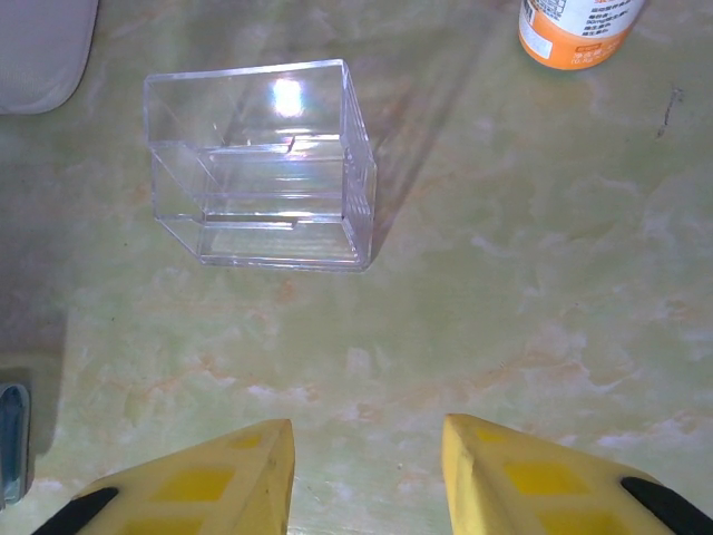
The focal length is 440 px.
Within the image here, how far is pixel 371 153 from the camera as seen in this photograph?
233mm

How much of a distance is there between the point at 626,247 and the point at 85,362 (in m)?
0.315

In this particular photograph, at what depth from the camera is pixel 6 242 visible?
0.985ft

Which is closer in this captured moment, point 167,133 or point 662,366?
point 662,366

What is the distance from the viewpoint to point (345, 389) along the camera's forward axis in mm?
229

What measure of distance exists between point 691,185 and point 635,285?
2.13 inches

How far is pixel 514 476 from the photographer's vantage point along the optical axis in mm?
68

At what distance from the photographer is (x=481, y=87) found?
0.762 ft

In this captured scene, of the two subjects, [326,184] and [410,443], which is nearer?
[410,443]

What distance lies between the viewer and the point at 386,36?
0.250m

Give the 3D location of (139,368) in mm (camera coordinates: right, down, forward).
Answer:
(-133, 61, 261)

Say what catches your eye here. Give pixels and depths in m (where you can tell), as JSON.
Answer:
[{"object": "clear plastic box", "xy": [262, 167]}, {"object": "orange bottle", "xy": [574, 28], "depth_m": 0.188}]

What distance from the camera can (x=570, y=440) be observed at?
20.0 cm

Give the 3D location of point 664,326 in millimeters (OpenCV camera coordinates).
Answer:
(140, 27, 197)

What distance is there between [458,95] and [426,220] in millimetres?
71

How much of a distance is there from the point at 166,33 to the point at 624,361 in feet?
1.101

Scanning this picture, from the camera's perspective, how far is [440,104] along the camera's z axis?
23.7 centimetres

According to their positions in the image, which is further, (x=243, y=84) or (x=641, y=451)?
(x=243, y=84)
